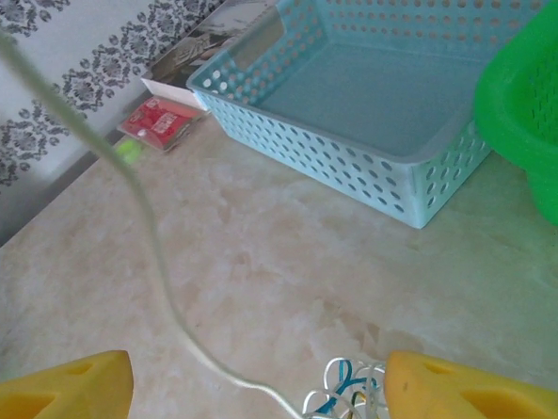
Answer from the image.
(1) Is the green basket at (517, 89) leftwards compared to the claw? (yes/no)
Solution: No.
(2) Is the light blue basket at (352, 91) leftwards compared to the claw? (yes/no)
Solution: No.
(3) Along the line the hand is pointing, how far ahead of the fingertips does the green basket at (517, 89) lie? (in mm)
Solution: That'd be 152 mm.
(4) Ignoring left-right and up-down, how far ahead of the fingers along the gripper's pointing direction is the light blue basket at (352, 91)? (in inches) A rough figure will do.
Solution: Roughly 14 in ahead of the tips.
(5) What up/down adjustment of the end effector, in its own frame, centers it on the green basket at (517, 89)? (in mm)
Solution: Move the gripper 54 mm up.
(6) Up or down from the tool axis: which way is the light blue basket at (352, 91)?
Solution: You'd move up.
